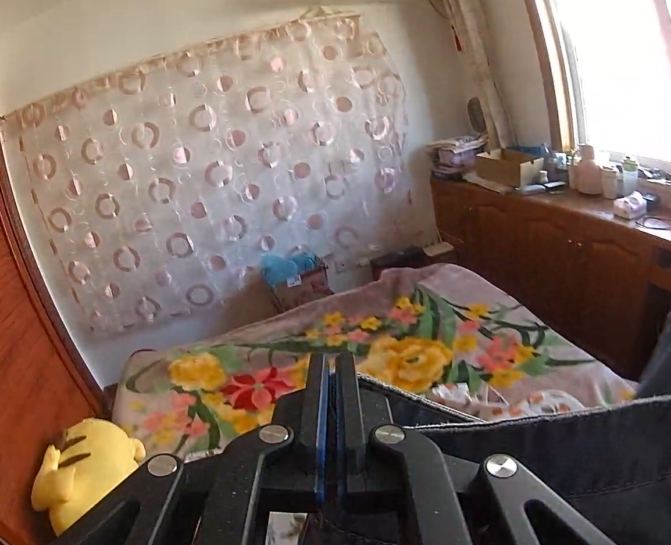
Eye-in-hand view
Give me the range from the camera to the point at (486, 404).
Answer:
76.1cm
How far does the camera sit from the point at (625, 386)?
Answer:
66.1cm
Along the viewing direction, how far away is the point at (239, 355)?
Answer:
117.3cm
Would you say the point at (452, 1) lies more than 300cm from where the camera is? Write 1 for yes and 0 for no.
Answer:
0
